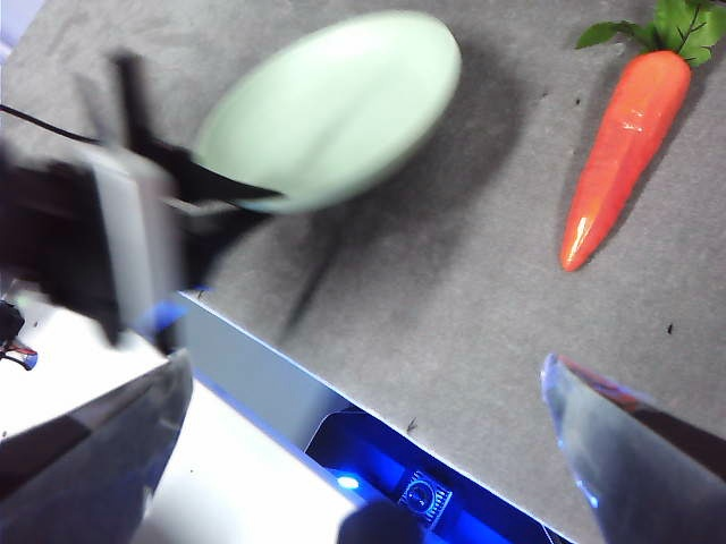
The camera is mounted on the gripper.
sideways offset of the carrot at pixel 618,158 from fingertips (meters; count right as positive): 0.145
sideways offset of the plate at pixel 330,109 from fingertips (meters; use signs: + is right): -0.032
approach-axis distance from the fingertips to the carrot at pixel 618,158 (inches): 7.4
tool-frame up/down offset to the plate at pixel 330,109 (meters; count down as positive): -0.045
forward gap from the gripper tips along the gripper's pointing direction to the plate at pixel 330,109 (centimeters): 30.9
